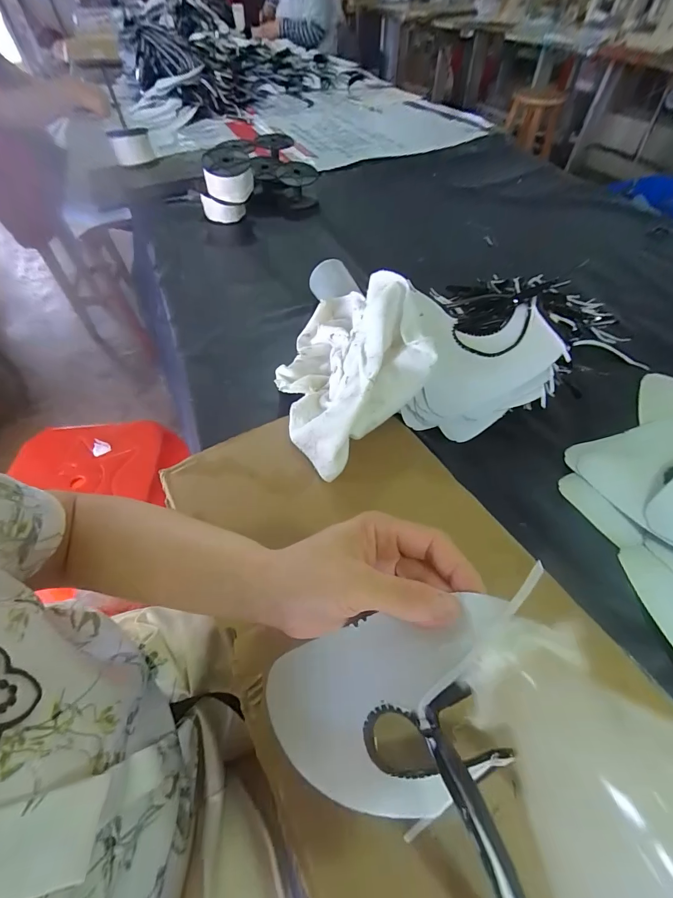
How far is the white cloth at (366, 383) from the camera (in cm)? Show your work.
Opposite edges: (398, 274), (322, 478)
True span ≈ 27.6 cm
Span in pixels = sqrt((398 - 322)^2 + (478 - 274)^2) = 218 px
Focal length ≈ 360 px
Depth = focal length * true span / span in pixels = 360 * 27.6 / 218 = 45.6 cm
